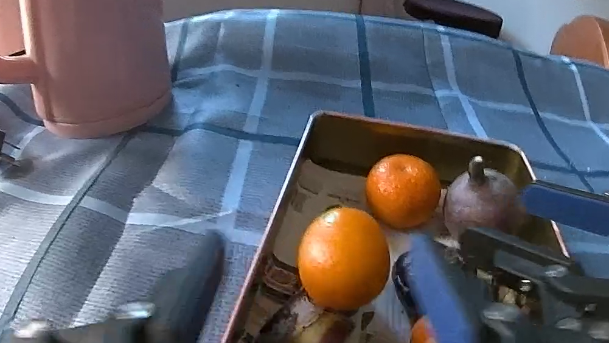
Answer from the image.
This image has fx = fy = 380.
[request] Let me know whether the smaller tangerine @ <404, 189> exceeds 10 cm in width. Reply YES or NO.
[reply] NO
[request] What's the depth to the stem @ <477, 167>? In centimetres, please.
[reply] About 19.2 cm from the camera.
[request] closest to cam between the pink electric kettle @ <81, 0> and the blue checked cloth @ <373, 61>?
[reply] That's the pink electric kettle.
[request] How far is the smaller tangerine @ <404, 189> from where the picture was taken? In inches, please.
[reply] About 8.3 in.
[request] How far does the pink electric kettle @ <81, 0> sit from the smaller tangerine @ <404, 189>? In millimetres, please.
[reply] About 267 mm, straight-line.
